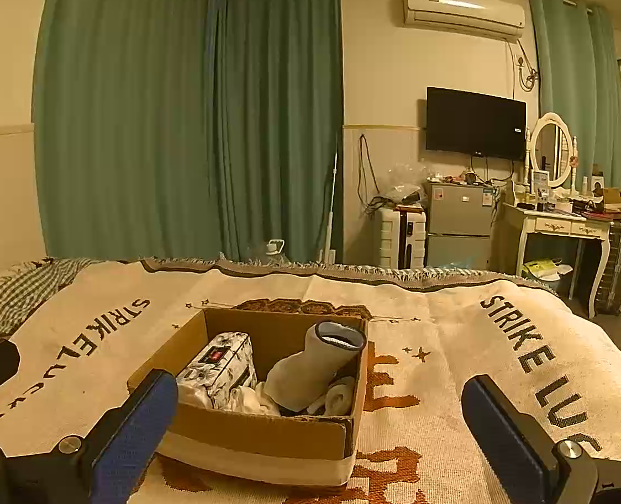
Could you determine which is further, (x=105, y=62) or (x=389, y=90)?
(x=389, y=90)

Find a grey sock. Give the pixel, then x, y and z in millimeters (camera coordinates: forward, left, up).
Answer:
(316, 367), at (341, -6, -121)

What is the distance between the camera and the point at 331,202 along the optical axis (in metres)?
2.292

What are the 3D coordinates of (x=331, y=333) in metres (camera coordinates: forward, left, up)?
(0.336, -0.021, -0.082)

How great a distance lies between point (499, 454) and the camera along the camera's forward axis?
0.074 meters

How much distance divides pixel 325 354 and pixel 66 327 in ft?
1.543

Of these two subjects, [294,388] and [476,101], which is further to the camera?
[476,101]

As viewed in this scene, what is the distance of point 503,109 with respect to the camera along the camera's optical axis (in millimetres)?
1854

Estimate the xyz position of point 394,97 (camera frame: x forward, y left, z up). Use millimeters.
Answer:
(2037, -543, 1022)

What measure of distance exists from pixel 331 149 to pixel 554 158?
158.7cm

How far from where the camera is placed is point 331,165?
227.9 cm

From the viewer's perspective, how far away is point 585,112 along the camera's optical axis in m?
1.708

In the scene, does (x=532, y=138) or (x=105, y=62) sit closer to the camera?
(x=105, y=62)

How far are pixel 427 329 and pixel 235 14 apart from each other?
8.445 feet

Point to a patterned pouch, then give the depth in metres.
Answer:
[216,367], 0.335 metres

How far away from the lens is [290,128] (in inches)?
87.06

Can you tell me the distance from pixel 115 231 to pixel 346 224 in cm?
146.8

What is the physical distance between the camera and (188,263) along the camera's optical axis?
0.834m

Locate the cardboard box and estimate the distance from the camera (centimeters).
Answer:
[262, 433], 24.3 centimeters

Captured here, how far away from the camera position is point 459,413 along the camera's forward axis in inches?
13.34
